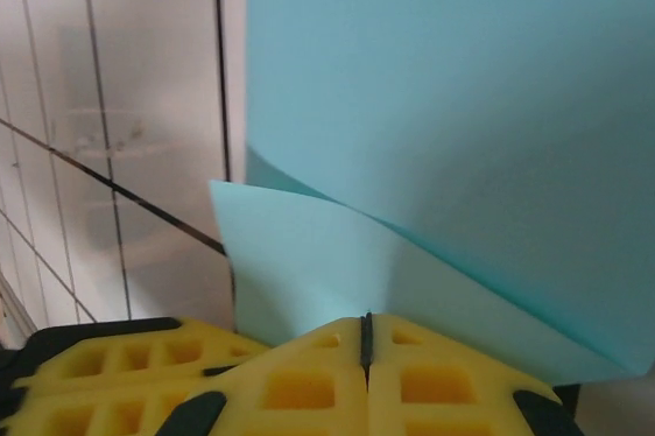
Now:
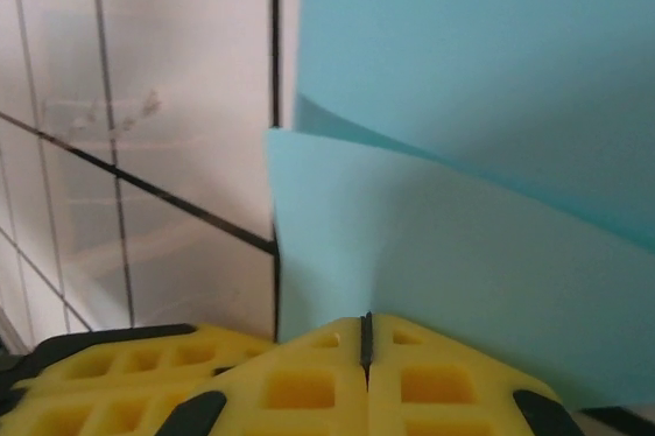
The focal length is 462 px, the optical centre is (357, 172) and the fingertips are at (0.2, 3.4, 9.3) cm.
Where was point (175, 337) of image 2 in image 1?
[161, 332]
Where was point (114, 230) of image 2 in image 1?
[113, 236]
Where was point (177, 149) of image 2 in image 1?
[159, 169]
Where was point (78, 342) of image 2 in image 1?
[69, 335]
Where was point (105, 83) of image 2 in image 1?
[101, 109]
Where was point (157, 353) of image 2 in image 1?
[147, 350]
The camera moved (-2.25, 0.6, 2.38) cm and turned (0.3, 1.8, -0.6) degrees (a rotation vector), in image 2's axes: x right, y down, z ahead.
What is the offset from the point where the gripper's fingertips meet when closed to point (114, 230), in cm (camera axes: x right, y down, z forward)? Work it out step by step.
In image 1: (113, 236)
Lens distortion: small
With the camera's turn undone = (113, 236) rotated by (-0.3, -1.8, 0.6) degrees = (93, 237)
Parallax in x = 93 - 114 = -21 px
Pixels from centre = 93 - 357 = -264 px
Depth = (focal length * move right - pixels from centre * move ahead) / parallax = (462 * (-2.25) - (-264) * 2.38) / (-21) = (-1039.5 - (-628.32)) / (-21) = -411.18 / (-21) = 19.6 cm
Right of the camera = (x - centre x) * depth / focal length = (114 - 357) * 19.6 / 462 = -10.3 cm
Down from the camera = (y - centre y) * depth / focal length = (230 - 172) * 19.6 / 462 = 2.5 cm
From the fingertips = (right, down, depth) - fingertips = (-10.3, 2.5, 19.6) - (0.2, 3.4, 9.3) = (-10.5, -0.9, 10.3) cm
Between the fingers? no
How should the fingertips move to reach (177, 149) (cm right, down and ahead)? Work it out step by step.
In image 1: (159, 169)
Lens distortion: small
With the camera's turn undone = (159, 169) rotated by (-0.3, -1.8, 0.6) degrees = (142, 169)
Parallax in x = 142 - 177 = -35 px
Pixels from centre = 142 - 357 = -215 px
Depth = (focal length * move right - pixels from centre * move ahead) / parallax = (462 * (-2.25) - (-215) * 2.38) / (-35) = (-1039.5 - (-511.7)) / (-35) = -527.8 / (-35) = 15.1 cm
Right of the camera = (x - centre x) * depth / focal length = (177 - 357) * 15.1 / 462 = -5.9 cm
Down from the camera = (y - centre y) * depth / focal length = (149 - 172) * 15.1 / 462 = -0.8 cm
From the fingertips = (right, down, depth) - fingertips = (-5.9, -0.8, 15.1) - (0.2, 3.4, 9.3) = (-6.1, -4.2, 5.8) cm
Between the fingers? no
